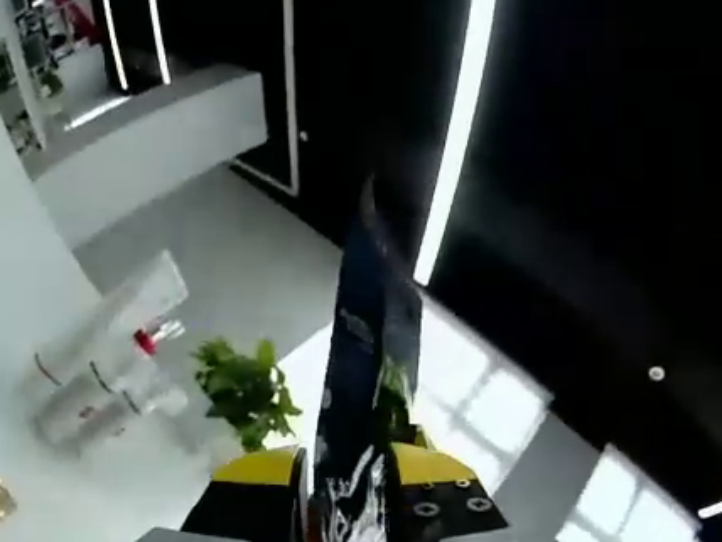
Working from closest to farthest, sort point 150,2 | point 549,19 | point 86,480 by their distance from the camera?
point 86,480 → point 549,19 → point 150,2

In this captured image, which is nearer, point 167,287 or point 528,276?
point 167,287

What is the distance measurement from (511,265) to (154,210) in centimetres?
328.7

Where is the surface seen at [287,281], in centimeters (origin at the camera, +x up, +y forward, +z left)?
(-8.3, 289.5, 60.2)

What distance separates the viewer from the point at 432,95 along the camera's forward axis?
2.04 meters

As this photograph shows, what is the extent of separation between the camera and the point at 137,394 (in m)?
0.25

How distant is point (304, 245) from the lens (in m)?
3.16

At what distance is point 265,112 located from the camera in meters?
3.04

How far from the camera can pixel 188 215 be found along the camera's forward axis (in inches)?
124.95

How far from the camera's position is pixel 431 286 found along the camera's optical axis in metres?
2.95

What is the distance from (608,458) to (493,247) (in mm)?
1992

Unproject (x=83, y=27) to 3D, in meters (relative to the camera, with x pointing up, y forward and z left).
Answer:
(2.955, 2.489, 3.201)

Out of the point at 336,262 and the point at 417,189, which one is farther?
the point at 336,262

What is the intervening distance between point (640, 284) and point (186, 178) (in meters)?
3.43

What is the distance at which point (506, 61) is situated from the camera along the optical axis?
5.151 ft

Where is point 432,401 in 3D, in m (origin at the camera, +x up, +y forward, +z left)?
(-0.929, 2.420, -0.526)

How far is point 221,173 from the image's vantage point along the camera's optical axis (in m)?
3.68

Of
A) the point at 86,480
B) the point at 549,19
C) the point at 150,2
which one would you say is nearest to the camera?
the point at 86,480

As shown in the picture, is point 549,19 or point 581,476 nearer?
point 549,19

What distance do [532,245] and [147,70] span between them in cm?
457.1

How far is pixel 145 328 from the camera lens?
11.35 inches

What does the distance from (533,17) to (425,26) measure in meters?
0.69

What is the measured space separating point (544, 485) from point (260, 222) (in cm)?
328.7
